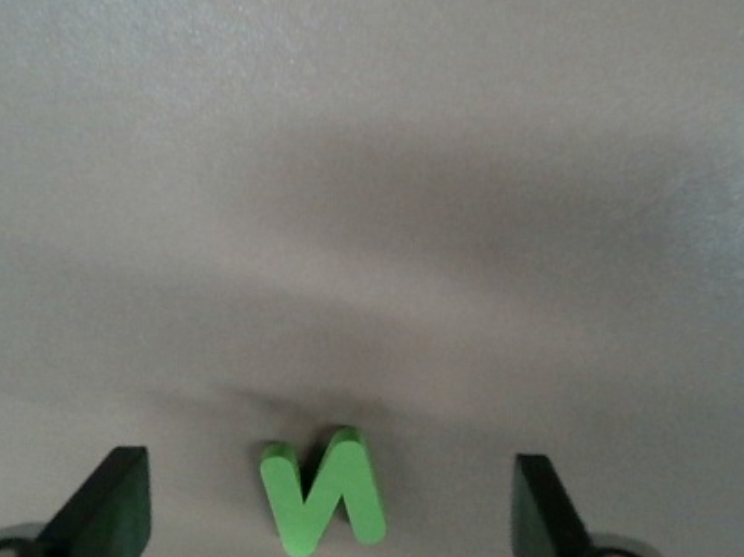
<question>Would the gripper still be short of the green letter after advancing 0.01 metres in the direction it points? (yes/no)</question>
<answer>yes</answer>
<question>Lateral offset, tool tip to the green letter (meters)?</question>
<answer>left 0.010 metres</answer>
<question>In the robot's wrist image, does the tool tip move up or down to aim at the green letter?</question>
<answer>down</answer>
